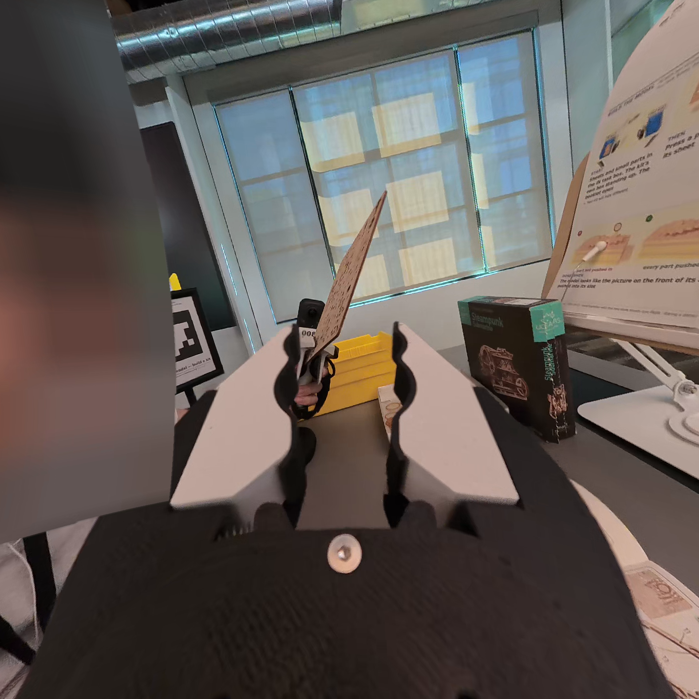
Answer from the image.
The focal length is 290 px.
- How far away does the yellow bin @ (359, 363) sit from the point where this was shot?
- 58.5 centimetres
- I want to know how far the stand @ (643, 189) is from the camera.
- 30.0 centimetres
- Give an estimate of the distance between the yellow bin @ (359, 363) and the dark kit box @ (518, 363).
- 28.7 centimetres
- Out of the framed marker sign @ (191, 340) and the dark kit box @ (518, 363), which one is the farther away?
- the framed marker sign
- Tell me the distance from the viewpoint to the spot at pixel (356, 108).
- 272.5 centimetres
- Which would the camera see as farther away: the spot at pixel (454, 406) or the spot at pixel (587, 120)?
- the spot at pixel (587, 120)
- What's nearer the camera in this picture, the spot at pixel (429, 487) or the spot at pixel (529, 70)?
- the spot at pixel (429, 487)
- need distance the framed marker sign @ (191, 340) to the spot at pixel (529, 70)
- 382.5 centimetres
